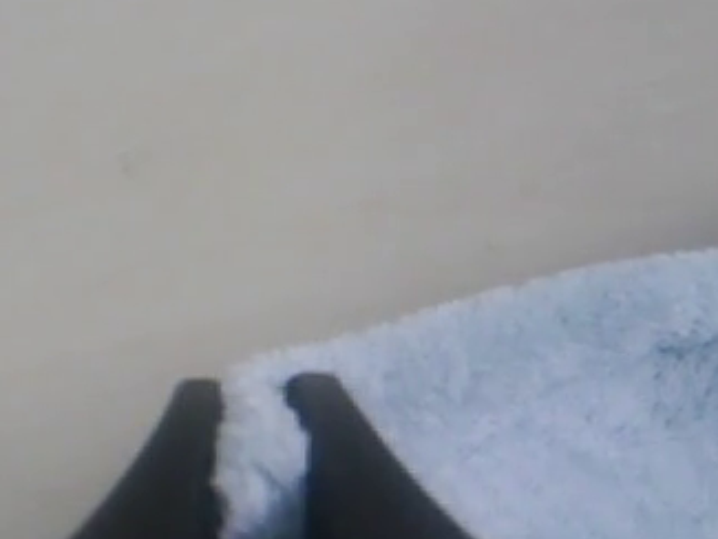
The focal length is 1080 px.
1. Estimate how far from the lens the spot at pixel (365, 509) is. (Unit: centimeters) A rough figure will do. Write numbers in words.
Nine centimetres.
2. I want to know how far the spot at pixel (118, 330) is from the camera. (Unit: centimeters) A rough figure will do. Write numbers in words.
Thirty-one centimetres.
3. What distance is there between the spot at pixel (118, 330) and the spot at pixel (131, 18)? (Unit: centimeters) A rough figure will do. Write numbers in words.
Ten centimetres.
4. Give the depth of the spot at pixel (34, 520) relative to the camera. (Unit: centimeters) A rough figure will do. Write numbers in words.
Thirty-one centimetres.
